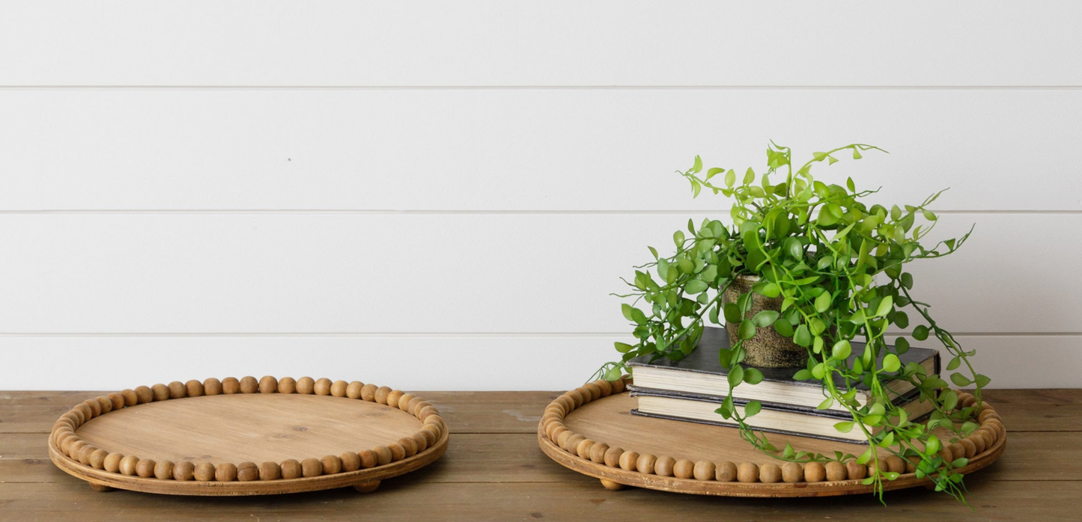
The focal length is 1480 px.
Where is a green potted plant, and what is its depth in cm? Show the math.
Position in the image: (807, 304)
Opposite edges: (684, 174), (976, 427)
Apparent size = √((976 - 684)² + (427 - 174)²) = 386 px
True size ≈ 29.3 cm
Depth = focal length × true size / apparent size = 1480 × 29.3 / 386 = 112.3 cm
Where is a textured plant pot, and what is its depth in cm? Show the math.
Position in the image: (764, 336)
Opposite edges: (732, 281), (785, 366)
Apparent size = √((785 - 732)² + (366 - 281)²) = 100 px
True size ≈ 7.8 cm
Depth = focal length × true size / apparent size = 1480 × 7.8 / 100 = 115.4 cm
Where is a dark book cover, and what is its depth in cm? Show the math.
Position in the image: (775, 374)
Opposite edges: (627, 361), (937, 363)
Apparent size = √((937 - 627)² + (363 - 361)²) = 310 px
True size ≈ 24.7 cm
Depth = focal length × true size / apparent size = 1480 × 24.7 / 310 = 117.9 cm
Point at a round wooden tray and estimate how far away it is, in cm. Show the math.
Position in the image: (719, 452)
Opposite edges: (538, 439), (992, 461)
Apparent size = √((992 - 538)² + (461 - 439)²) = 455 px
True size ≈ 33.8 cm
Depth = focal length × true size / apparent size = 1480 × 33.8 / 455 = 109.9 cm
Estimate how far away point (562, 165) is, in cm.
140.7
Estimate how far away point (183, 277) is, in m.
1.43
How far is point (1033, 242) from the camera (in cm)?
140.7
